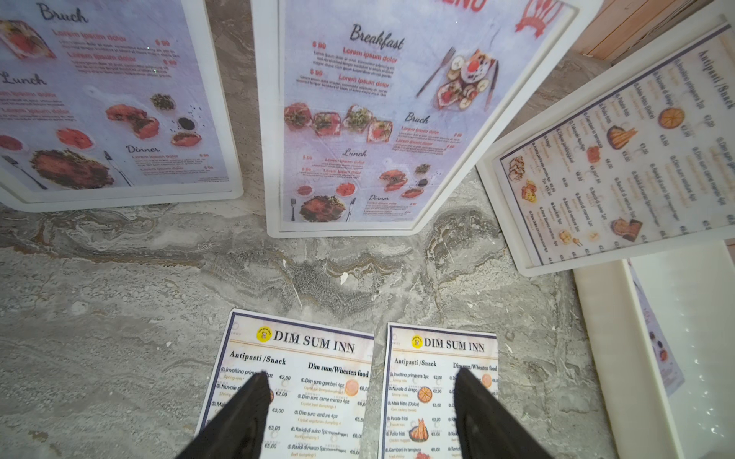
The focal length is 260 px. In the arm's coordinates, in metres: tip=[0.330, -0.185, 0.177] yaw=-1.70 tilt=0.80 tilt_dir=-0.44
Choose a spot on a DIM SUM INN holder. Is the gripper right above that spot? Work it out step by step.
DIM SUM INN holder: pixel (618, 74)
Going straight down, the gripper lands at: (310, 341)
Offset right in the image ≈ 0.248 m
Offset up in the image ≈ 0.217 m
Image right, in the arm's axes = (cos(yaw), sin(yaw)) = (cos(-1.70), sin(-1.70)) = (-0.129, -0.992)
Image up, in the arm's axes = (-sin(yaw), cos(yaw)) = (0.992, -0.129)
Move = offset right · image right + offset up · image up = 0.248 · (-0.129, -0.992) + 0.217 · (0.992, -0.129) = (0.183, -0.274) m
Goal = tip + move = (0.330, -0.185) + (0.183, -0.274) = (0.513, -0.459) m
Length of the move = √(0.183² + (-0.274)²) = 0.329 m
Lined up (within 0.02 m)? 0.329 ≥ 0.02, so no
